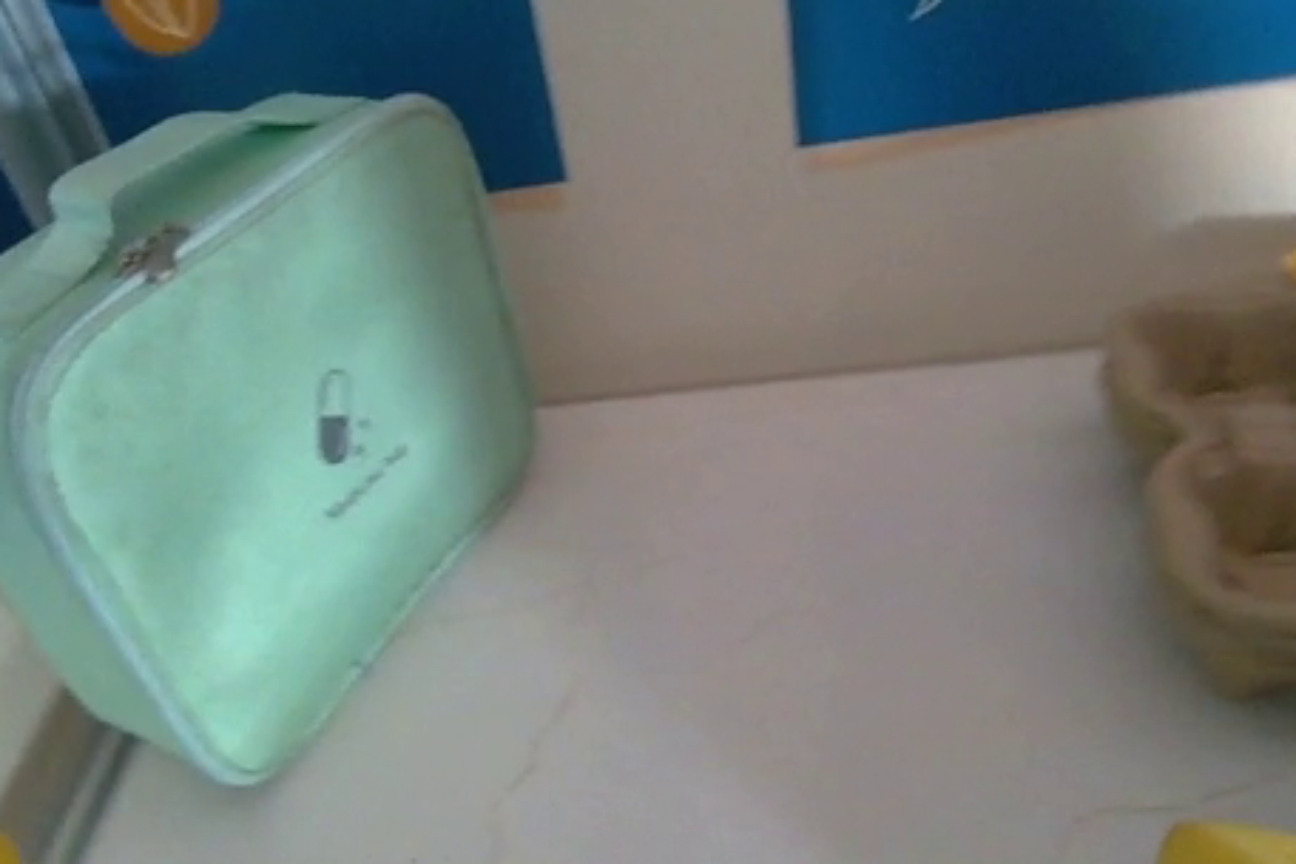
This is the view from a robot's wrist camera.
Operator: Rotate the picture 90 degrees anticlockwise: which edge, top or bottom, is the mint zip case at [228, 427] now closer to?
Robot: Bottom
Operator: If the camera had to face the mint zip case at [228, 427] squarely, which way would it rotate, right or left?
Robot: Left
